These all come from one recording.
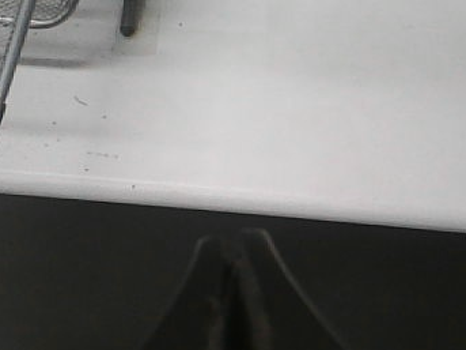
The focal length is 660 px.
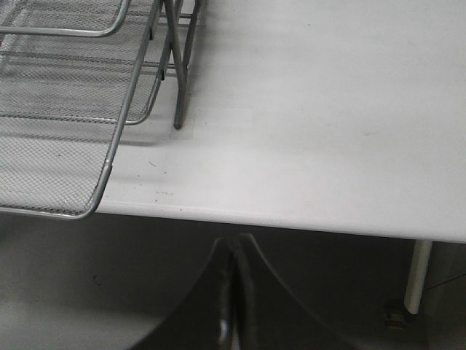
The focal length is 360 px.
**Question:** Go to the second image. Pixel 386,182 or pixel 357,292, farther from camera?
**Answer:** Pixel 357,292.

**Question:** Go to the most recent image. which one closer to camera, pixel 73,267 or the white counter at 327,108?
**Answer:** The white counter at 327,108.

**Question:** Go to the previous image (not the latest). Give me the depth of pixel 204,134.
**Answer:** 41.9 centimetres.

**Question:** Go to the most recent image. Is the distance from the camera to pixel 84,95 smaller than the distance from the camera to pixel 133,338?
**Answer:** Yes.

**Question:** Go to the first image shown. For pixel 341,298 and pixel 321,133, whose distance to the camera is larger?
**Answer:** Pixel 341,298.

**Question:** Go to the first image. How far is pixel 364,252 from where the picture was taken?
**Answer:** 107.8 centimetres.

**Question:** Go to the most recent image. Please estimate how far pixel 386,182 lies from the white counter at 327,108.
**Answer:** 11.7 centimetres.

